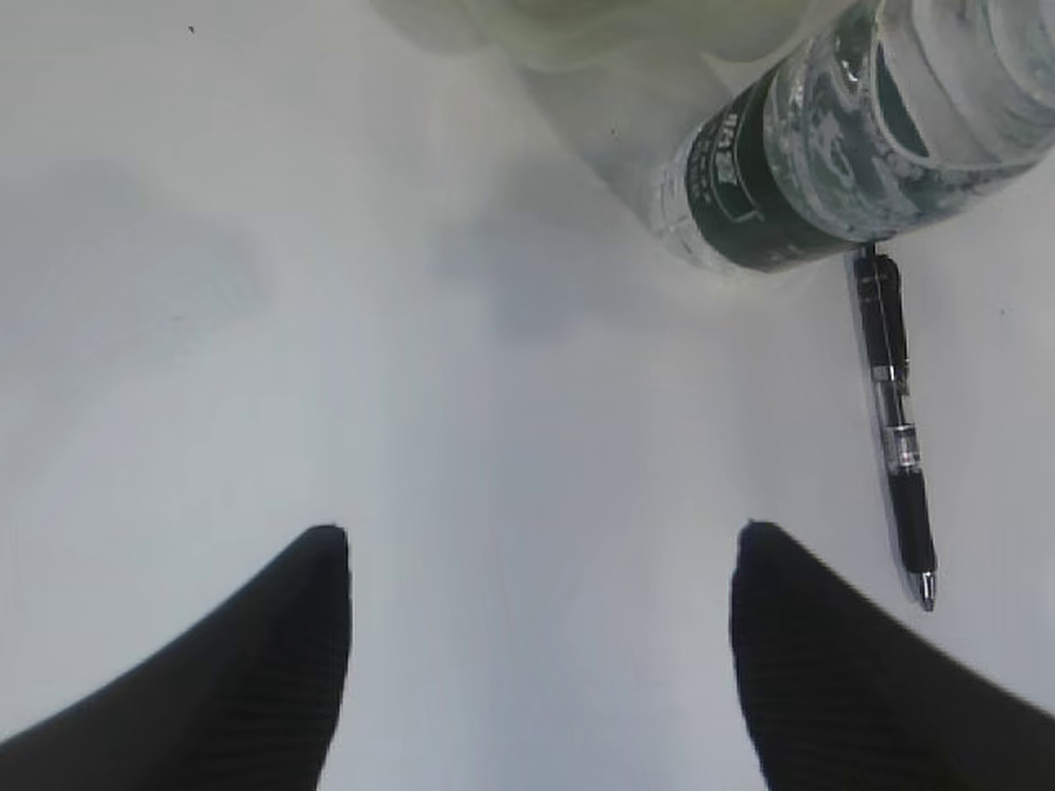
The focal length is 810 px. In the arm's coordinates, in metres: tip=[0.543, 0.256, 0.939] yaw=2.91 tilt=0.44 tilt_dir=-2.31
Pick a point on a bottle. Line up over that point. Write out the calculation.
Bottle: pixel (841, 149)
Spot straight below the gripper: (429, 468)
Gap right in the image ≈ 0.082 m
Gap up in the image ≈ 0.084 m
Image right, in the arm's axes = (cos(yaw), sin(yaw)) = (cos(2.91), sin(2.91)) = (-0.973, 0.230)
Image up, in the arm's axes = (-sin(yaw), cos(yaw)) = (-0.230, -0.973)
Move = gap right · image right + gap up · image up = 0.082 · (-0.973, 0.230) + 0.084 · (-0.230, -0.973) = (-0.099, -0.063) m
New position = tip + move = (0.543, 0.256) + (-0.099, -0.063) = (0.444, 0.193) m
Distance to move = √((-0.099)² + (-0.063)²) = 0.117 m
Lined up before moving (within 0.02 m)? 0.117 ≥ 0.02, so no
